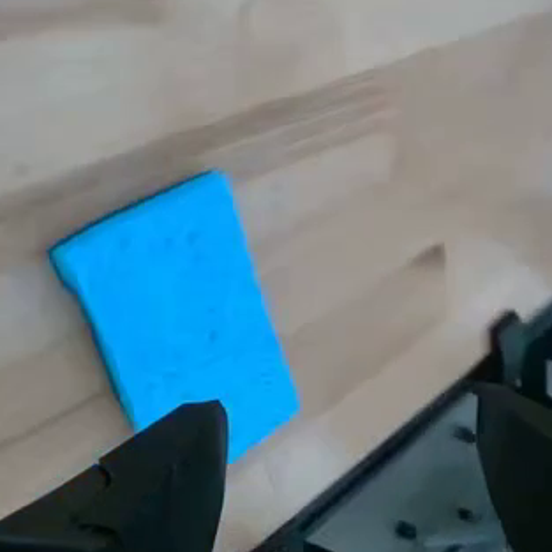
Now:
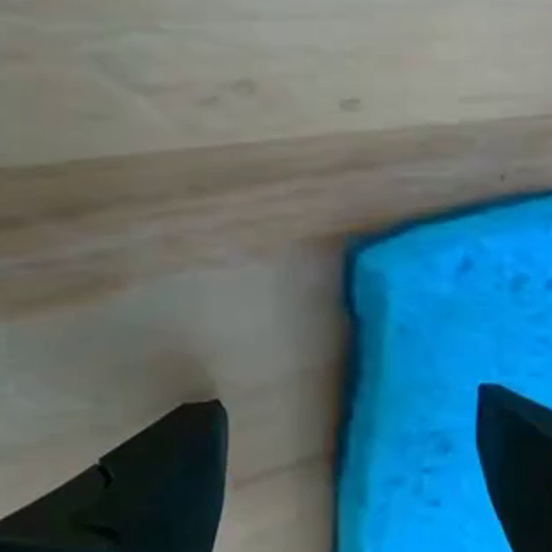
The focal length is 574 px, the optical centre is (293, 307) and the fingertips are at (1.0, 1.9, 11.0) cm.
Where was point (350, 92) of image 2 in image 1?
[20, 161]
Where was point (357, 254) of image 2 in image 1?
[54, 252]
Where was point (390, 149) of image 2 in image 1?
[61, 186]
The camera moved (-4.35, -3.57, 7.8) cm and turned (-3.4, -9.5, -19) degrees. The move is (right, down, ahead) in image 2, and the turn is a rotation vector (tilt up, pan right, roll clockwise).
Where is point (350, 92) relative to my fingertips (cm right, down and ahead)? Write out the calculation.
Same point in image 1: (20, 161)
Lens distortion: small
With the camera's turn undone = (20, 161) rotated by (3.4, 9.5, 19) degrees = (187, 70)
Parallax in x = 187 - 350 = -163 px
Pixels from centre = 187 - 293 = -106 px
Depth = (focal length * move right - pixels from centre * move ahead) / parallax = (574 * (-4.35) - (-106) * 7.8) / (-163) = (-2496.9 - (-826.8)) / (-163) = -1670.1 / (-163) = 10.2 cm
Right of the camera = (x - centre x) * depth / focal length = (350 - 293) * 10.2 / 574 = 1.0 cm
Down from the camera = (y - centre y) * depth / focal length = (92 - 307) * 10.2 / 574 = -3.8 cm
From the fingertips = (right, down, depth) - fingertips = (1.0, -3.8, 10.2) - (1.0, 1.9, 11.0) = (0.0, -5.7, -0.8) cm
Between the fingers? no
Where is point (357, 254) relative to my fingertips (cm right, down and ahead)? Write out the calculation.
Same point in image 1: (54, 252)
Lens distortion: small
With the camera's turn undone = (54, 252) rotated by (3.4, 9.5, 19) degrees = (190, 165)
Parallax in x = 190 - 357 = -167 px
Pixels from centre = 190 - 293 = -103 px
Depth = (focal length * move right - pixels from centre * move ahead) / parallax = (574 * (-4.35) - (-103) * 7.8) / (-167) = (-2496.9 - (-803.4)) / (-167) = -1693.5 / (-167) = 10.1 cm
Right of the camera = (x - centre x) * depth / focal length = (357 - 293) * 10.1 / 574 = 1.1 cm
Down from the camera = (y - centre y) * depth / focal length = (254 - 307) * 10.1 / 574 = -0.9 cm
From the fingertips = (right, down, depth) - fingertips = (1.1, -0.9, 10.1) - (1.0, 1.9, 11.0) = (0.1, -2.8, -0.9) cm
Between the fingers? no
